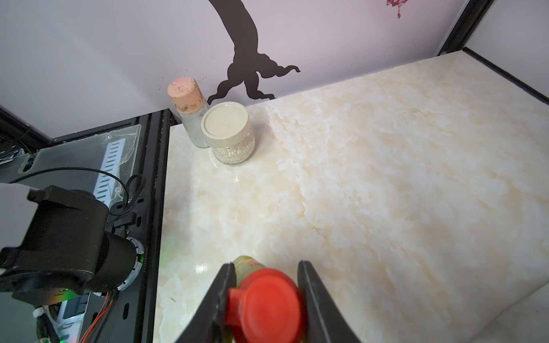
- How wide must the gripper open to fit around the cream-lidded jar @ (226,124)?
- approximately 7.2 cm
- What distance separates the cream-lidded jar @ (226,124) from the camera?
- approximately 30.7 cm
